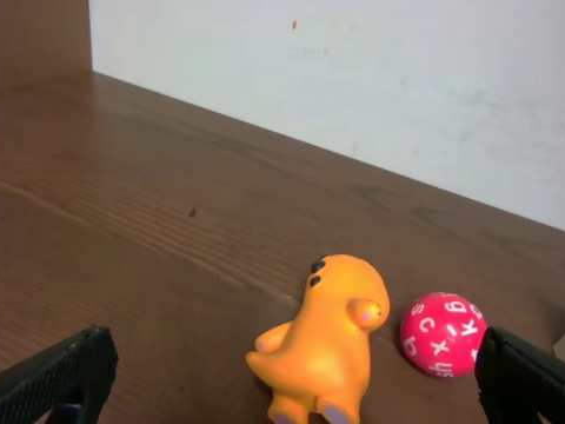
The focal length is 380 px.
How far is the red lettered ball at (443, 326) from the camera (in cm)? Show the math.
Actual span ≈ 6.2 cm
Edge pixels: (429, 372), (454, 294)
Span in the image = √((454 - 429)² + (372 - 294)²) = 82 px
Distance = focal length × actual span / span in the image = 380 × 6.2 / 82 = 28.7 cm
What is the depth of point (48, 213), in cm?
36.0
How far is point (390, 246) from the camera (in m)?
0.440
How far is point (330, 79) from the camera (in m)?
0.568
